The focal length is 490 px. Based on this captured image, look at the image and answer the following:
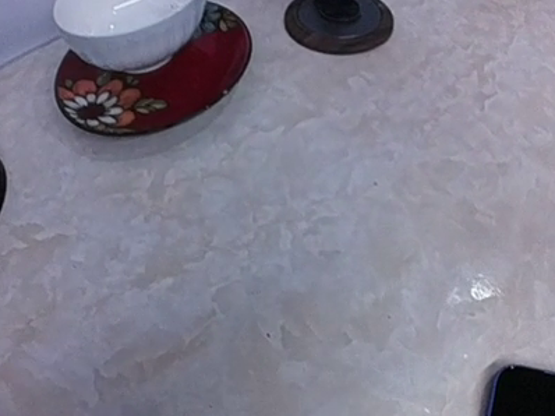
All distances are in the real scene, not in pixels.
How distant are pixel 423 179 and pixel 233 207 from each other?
12.4 centimetres

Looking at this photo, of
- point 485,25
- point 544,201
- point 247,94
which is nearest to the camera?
point 544,201

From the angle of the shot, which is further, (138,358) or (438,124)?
(438,124)

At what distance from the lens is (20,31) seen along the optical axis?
42.0 cm

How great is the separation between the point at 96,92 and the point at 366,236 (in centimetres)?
23.3

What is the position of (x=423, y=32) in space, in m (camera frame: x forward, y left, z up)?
(0.395, -0.124, 0.152)

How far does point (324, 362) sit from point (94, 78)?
28.1cm

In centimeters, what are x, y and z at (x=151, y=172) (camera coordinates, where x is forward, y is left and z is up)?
(32.8, 8.6, 2.4)

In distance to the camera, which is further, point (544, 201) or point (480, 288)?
point (544, 201)

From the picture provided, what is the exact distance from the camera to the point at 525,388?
0.227 meters

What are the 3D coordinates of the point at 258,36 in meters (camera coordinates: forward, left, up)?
(0.398, 0.017, 0.143)

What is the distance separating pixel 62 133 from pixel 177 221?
5.22 inches

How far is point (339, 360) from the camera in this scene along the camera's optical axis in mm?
254

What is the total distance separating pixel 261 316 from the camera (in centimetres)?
27.1

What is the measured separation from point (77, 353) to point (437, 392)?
0.204 meters

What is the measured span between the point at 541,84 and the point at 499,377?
25.3cm

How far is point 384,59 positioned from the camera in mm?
377

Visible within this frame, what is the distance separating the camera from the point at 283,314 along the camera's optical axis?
271mm

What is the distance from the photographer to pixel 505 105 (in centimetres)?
34.7

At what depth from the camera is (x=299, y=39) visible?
0.388 metres

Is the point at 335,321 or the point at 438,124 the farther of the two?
the point at 438,124

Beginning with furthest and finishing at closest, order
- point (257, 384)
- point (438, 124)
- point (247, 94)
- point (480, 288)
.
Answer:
point (247, 94) → point (438, 124) → point (480, 288) → point (257, 384)

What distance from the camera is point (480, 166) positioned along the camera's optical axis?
0.317 metres
